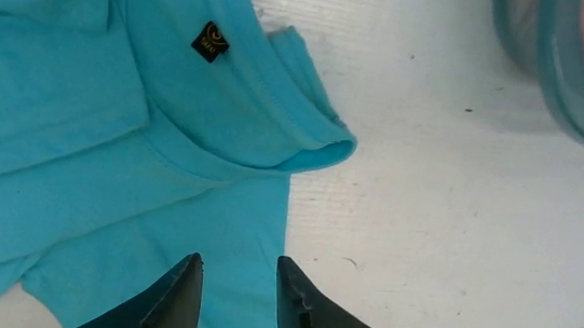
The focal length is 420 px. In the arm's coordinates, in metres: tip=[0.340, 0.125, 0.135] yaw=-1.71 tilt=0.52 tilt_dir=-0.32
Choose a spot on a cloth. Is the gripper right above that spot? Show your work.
Cloth: pixel (89, 223)
Going straight down, the gripper lands at: (227, 183)
Offset right in the image ≈ -0.081 m
Offset up in the image ≈ -0.025 m
Image right, in the arm's axes = (cos(yaw), sin(yaw)) = (cos(-1.71), sin(-1.71)) = (-0.139, -0.990)
Image up, in the arm's axes = (-sin(yaw), cos(yaw)) = (0.990, -0.139)
Move = offset right × image right + offset up × image up = -0.081 × (-0.139, -0.990) + (-0.025) × (0.990, -0.139) = (-0.013, 0.084) m
Goal = tip + move = (0.340, 0.125) + (-0.013, 0.084) = (0.327, 0.209) m
Distance to move = √((-0.013)² + 0.084²) = 0.085 m
Lined up (within 0.02 m)? 0.085 ≥ 0.02, so no
